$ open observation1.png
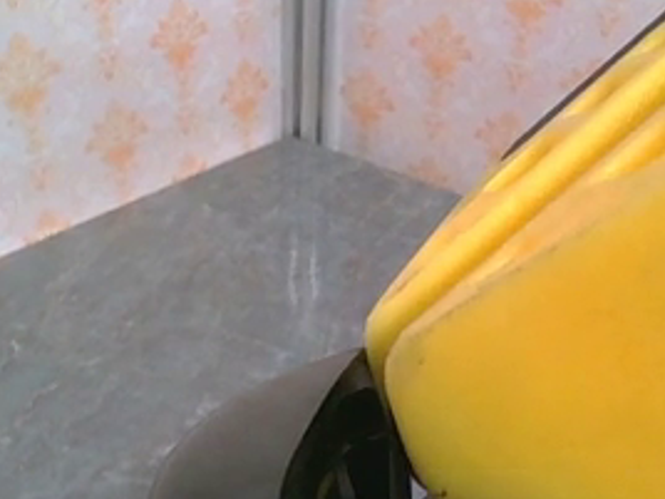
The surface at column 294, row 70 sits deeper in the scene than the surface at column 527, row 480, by 33 inches.
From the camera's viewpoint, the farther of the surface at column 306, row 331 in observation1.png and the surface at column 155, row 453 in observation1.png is the surface at column 306, row 331 in observation1.png.
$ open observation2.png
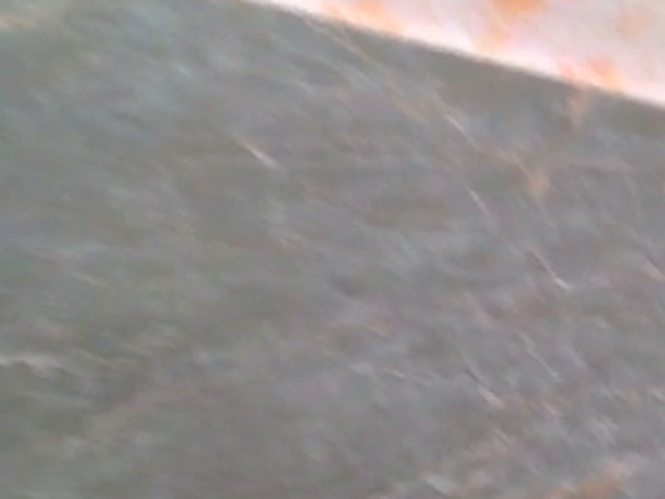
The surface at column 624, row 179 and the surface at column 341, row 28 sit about 6 inches from each other.
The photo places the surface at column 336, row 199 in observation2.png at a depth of 17 inches.
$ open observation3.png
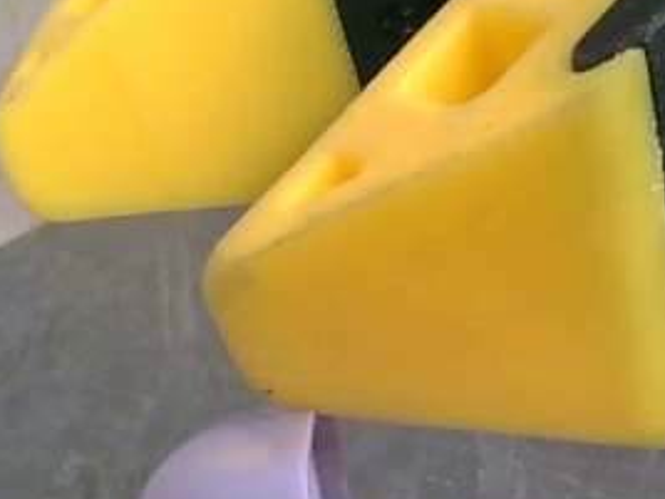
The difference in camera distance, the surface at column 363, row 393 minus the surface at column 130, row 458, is -19 inches.
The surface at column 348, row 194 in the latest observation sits 3 inches from the camera.
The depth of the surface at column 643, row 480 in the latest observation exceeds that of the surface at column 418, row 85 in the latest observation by 18 inches.
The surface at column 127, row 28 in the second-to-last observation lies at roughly 18 inches from the camera.
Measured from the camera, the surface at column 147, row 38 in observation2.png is 18 inches away.
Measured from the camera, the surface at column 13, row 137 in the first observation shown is 28 inches away.
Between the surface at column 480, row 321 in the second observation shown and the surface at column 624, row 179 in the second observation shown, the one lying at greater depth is the surface at column 624, row 179 in the second observation shown.
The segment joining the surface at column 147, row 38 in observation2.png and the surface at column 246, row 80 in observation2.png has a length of 2 inches.
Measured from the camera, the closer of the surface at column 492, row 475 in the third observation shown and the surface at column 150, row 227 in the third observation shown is the surface at column 492, row 475 in the third observation shown.
